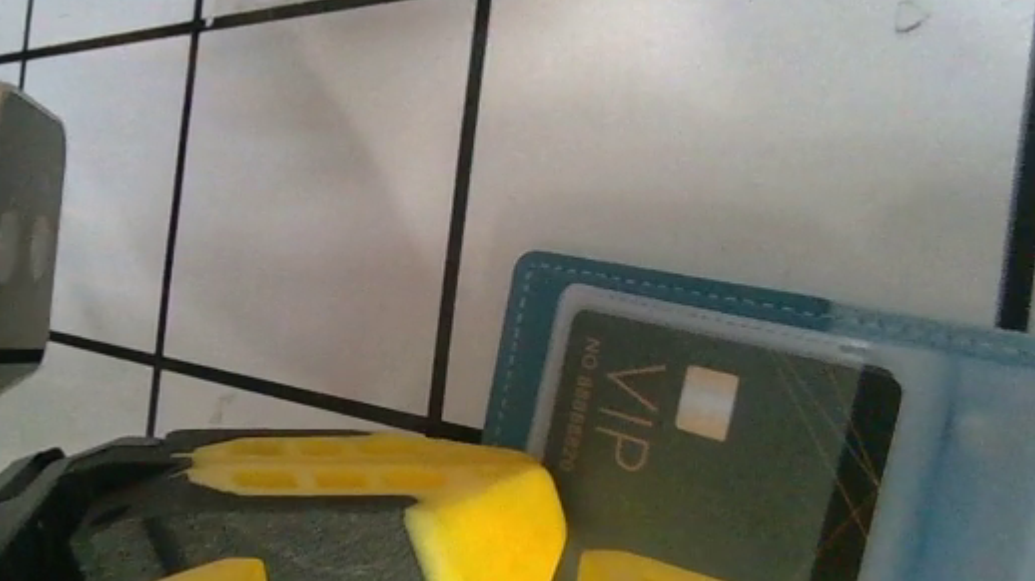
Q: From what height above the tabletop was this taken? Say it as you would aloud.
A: fifteen centimetres
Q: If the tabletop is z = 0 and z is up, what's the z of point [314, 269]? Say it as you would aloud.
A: zero centimetres
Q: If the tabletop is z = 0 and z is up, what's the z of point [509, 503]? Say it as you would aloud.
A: three centimetres
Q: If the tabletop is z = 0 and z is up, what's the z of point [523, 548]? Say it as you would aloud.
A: three centimetres
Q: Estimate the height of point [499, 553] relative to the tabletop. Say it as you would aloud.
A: four centimetres
